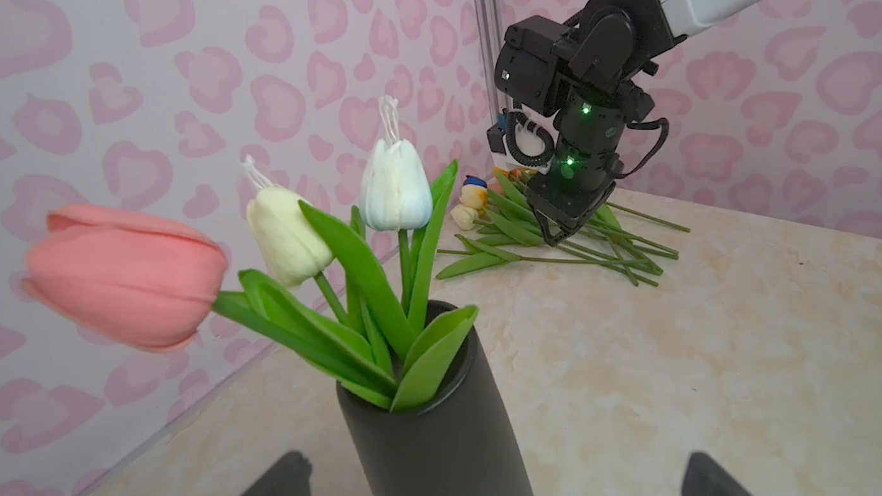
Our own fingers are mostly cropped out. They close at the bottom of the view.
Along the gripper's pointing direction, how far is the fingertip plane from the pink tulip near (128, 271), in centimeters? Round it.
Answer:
approximately 4 cm
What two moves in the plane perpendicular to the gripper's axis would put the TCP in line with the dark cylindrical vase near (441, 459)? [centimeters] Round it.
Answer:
left: 2 cm, then down: 9 cm
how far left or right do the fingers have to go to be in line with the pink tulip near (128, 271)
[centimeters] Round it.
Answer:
left: 10 cm
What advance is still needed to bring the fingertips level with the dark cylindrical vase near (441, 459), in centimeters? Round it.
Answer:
approximately 7 cm
